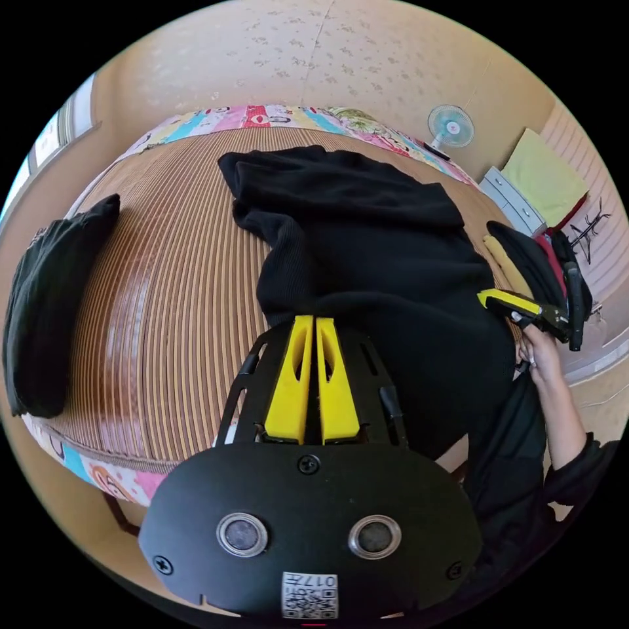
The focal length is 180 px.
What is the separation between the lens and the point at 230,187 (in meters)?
0.260

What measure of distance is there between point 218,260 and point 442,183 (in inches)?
36.70

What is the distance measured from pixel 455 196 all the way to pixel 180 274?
0.940 meters

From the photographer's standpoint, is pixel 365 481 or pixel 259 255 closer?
pixel 365 481

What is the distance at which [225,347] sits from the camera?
6.75 inches

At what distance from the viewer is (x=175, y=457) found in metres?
0.117

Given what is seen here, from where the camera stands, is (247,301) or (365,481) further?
(247,301)

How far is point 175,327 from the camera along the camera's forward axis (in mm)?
168

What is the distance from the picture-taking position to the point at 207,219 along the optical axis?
0.232m

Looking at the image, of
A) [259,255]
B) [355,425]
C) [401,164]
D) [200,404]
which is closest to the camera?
[355,425]

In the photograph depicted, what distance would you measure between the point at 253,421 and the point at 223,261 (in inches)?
8.17

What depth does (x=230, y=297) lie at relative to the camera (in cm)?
19.3

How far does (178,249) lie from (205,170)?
26.3 cm

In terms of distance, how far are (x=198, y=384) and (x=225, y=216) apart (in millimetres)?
242

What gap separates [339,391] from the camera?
0.248 ft

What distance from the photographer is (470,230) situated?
0.415m

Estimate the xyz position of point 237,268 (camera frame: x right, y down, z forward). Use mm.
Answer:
(-96, -64, 209)

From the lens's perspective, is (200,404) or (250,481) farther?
(200,404)

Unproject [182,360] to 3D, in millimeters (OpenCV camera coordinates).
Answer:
(-137, 41, 157)

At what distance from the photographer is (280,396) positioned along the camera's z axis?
2.84 inches

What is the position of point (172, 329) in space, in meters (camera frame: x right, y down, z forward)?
(-0.157, 0.009, 0.166)

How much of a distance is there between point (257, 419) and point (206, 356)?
0.137m

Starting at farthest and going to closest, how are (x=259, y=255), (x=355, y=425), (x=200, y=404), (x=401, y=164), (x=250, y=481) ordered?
(x=401, y=164) → (x=259, y=255) → (x=200, y=404) → (x=355, y=425) → (x=250, y=481)
